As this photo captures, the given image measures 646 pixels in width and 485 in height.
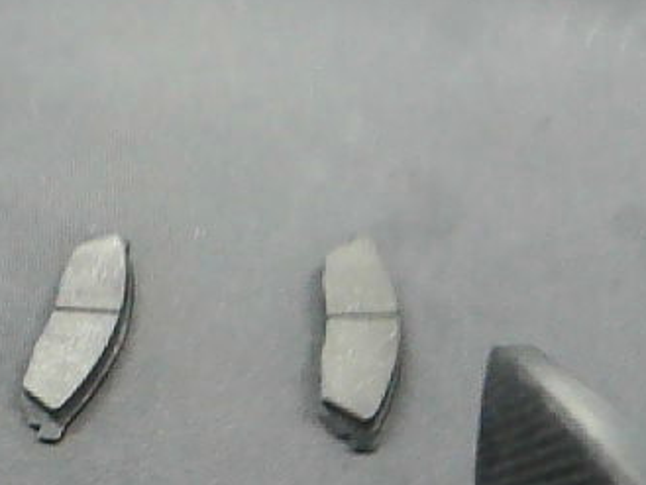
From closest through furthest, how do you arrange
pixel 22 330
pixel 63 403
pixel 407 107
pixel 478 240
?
pixel 63 403, pixel 22 330, pixel 478 240, pixel 407 107

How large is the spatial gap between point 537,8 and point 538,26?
0.80 inches

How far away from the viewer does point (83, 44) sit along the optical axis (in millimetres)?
619

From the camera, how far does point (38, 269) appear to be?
1.586 feet

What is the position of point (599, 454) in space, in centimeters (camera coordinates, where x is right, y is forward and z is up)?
(2.6, 9.9, -2.0)

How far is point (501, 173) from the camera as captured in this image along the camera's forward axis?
0.528 metres

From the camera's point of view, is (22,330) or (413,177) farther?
(413,177)

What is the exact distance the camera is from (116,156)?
0.543 m

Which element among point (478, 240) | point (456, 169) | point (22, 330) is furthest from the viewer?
point (456, 169)

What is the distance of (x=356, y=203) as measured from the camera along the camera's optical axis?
0.512 meters

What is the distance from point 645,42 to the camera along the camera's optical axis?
0.608 meters

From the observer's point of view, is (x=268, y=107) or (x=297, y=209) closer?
(x=297, y=209)

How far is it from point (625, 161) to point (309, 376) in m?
0.217

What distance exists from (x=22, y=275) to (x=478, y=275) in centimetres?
22.6

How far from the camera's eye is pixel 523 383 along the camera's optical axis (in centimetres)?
11.5

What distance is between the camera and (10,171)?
534mm

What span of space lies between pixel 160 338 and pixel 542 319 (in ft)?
0.579

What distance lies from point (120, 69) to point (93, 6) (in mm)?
80

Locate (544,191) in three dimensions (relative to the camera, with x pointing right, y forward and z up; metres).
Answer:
(0.115, 0.518, 0.027)

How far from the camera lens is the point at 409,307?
46.4cm

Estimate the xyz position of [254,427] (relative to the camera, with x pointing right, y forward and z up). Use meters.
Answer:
(-0.030, 0.420, -0.079)

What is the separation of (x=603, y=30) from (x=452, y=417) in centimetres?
30.7

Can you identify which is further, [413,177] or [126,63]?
[126,63]
